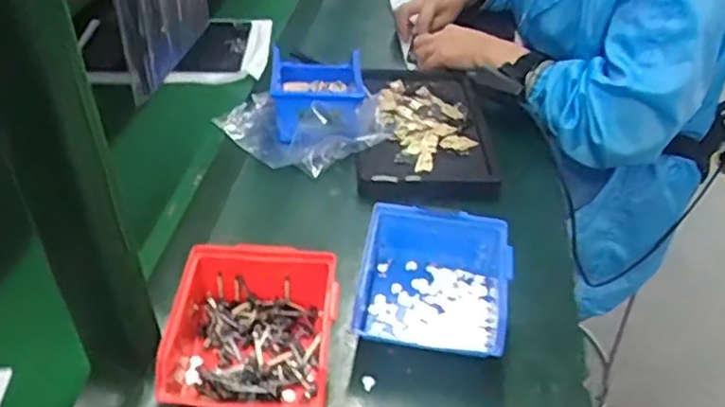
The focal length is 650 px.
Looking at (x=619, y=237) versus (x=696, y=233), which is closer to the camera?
(x=619, y=237)

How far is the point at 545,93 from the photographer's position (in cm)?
74.8

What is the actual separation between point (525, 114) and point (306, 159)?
10.48 inches

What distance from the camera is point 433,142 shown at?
75.4 cm

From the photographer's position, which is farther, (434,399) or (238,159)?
(238,159)

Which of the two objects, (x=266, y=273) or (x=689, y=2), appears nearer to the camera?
(x=266, y=273)

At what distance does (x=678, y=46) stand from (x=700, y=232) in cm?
95.0

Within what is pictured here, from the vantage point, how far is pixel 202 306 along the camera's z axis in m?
0.559

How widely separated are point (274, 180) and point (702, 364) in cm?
102.4

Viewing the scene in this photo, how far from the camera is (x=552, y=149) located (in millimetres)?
758

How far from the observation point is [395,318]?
57.6 centimetres

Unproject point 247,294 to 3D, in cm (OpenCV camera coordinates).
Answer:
(-10.0, 7.9, 56.6)

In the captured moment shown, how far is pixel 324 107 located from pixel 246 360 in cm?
31.2

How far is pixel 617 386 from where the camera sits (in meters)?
1.282

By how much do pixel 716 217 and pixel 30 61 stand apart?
4.945 ft

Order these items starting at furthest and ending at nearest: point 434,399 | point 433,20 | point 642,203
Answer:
point 433,20 → point 642,203 → point 434,399

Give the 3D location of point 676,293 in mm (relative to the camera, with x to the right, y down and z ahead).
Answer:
(664, 191, 1383)

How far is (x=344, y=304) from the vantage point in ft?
1.865

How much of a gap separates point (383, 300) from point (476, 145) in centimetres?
26.0

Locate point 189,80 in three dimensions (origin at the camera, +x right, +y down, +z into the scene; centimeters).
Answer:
(-22.9, -16.2, 86.5)

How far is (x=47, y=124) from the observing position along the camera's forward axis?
363mm

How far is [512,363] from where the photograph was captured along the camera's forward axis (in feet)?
1.765

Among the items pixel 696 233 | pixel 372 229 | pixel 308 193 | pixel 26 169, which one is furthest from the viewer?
pixel 696 233
